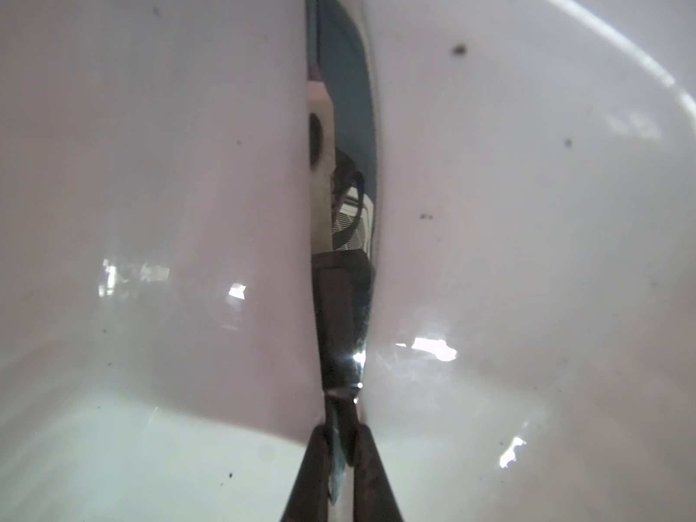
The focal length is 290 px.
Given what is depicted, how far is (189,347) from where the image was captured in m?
0.079

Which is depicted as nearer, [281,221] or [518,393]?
[281,221]

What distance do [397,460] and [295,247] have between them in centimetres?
7.9

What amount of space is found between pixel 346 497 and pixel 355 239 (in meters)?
0.084

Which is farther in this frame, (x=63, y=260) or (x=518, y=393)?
(x=518, y=393)

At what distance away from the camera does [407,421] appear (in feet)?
0.304

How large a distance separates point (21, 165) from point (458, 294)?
103 mm

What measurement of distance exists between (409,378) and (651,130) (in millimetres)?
78

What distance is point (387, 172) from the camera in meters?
0.065

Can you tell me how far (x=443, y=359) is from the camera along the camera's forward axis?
0.277 ft

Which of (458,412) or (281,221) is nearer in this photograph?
(281,221)

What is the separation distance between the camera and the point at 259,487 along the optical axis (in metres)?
0.102

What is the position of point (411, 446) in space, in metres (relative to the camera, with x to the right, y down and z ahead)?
(0.021, 0.059, 0.097)

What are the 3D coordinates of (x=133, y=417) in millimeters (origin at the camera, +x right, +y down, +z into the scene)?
(-66, 45, 87)

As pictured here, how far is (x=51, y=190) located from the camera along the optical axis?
6.3 cm

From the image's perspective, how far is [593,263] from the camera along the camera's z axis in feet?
0.241

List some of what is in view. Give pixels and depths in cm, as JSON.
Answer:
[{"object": "knife", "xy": [343, 316], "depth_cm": 7.6}]

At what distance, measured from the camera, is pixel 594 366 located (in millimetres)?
87
